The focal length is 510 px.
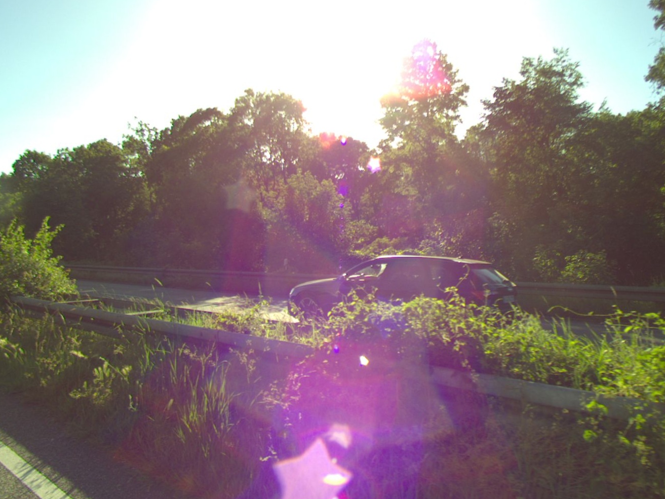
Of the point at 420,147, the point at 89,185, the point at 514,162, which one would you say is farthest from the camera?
the point at 89,185

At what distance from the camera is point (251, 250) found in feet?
81.9

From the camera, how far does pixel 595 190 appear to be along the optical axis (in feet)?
85.4

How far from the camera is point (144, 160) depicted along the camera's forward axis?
77.0m

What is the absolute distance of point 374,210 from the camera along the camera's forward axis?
7616cm

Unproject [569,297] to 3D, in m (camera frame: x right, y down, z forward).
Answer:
(3.39, 0.66, 7.24)

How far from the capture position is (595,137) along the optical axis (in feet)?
84.4

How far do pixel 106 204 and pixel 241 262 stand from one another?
28946mm

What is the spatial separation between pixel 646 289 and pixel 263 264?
16.9 metres

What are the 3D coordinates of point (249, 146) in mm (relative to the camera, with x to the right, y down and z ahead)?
(-8633, -10524, 52715)

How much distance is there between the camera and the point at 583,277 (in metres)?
7.69

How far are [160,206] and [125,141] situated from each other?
55.2 ft

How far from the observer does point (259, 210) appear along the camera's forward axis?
26294 mm

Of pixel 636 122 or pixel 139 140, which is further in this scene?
pixel 139 140

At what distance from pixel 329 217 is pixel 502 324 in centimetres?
1840

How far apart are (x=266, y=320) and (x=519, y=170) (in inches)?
853

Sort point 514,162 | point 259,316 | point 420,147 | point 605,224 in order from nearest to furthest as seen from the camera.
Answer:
point 259,316 → point 605,224 → point 514,162 → point 420,147

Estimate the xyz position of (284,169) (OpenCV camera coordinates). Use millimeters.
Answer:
(-5393, -8774, 57091)

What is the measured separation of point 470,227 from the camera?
67.0ft

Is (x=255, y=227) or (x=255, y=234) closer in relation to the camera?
(x=255, y=234)

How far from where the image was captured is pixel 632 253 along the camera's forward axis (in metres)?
25.4

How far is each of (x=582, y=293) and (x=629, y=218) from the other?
20336mm

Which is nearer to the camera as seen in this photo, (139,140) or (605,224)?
(605,224)
